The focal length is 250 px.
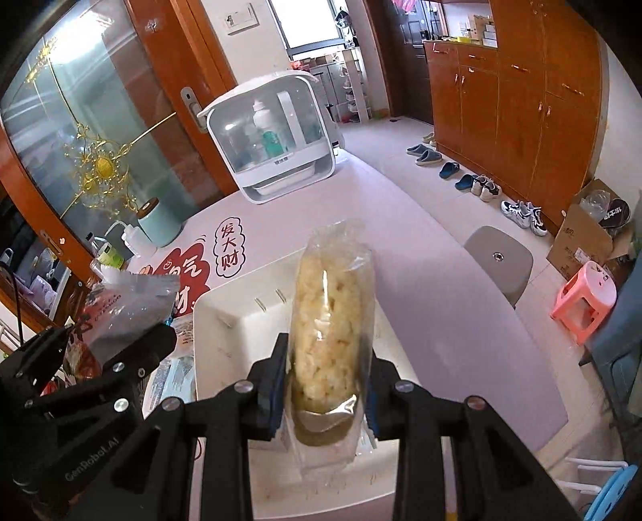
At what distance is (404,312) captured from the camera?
0.339 m

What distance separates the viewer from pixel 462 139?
1.477 m

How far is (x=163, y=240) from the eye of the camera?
637 millimetres

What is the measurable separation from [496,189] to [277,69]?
1.602 metres

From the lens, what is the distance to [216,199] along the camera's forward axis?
75.3 centimetres

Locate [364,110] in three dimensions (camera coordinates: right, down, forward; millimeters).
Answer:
(551, -2112, 2567)

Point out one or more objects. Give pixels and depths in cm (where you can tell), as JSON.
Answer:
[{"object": "pink stool", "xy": [582, 297]}, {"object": "grey chair", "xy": [498, 261], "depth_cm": 67.0}, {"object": "white tray", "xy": [225, 329], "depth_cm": 38.5}]

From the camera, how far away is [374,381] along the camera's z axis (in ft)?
0.272

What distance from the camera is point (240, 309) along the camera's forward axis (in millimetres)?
386

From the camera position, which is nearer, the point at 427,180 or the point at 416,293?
the point at 416,293

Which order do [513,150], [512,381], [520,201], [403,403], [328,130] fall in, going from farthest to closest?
1. [520,201]
2. [513,150]
3. [328,130]
4. [512,381]
5. [403,403]

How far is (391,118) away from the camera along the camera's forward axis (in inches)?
102.72

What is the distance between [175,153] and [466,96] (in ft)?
5.973

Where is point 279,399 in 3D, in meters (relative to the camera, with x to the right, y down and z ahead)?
(-0.015, 0.045, 0.080)

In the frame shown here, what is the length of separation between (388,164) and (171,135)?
1.780 m

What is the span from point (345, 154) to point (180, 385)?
701 millimetres

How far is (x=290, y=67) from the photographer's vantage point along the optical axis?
0.496 meters

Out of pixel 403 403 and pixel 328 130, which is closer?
pixel 403 403
